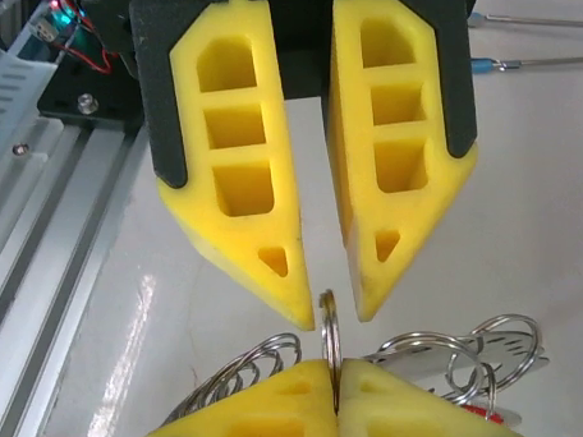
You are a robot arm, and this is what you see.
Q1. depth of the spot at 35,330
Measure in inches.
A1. 10.7

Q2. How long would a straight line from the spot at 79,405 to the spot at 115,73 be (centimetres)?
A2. 22.0

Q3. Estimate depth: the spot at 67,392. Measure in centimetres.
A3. 25.6

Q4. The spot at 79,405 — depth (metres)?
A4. 0.252

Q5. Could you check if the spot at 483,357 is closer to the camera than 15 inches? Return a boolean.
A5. true

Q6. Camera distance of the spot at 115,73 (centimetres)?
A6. 35.8

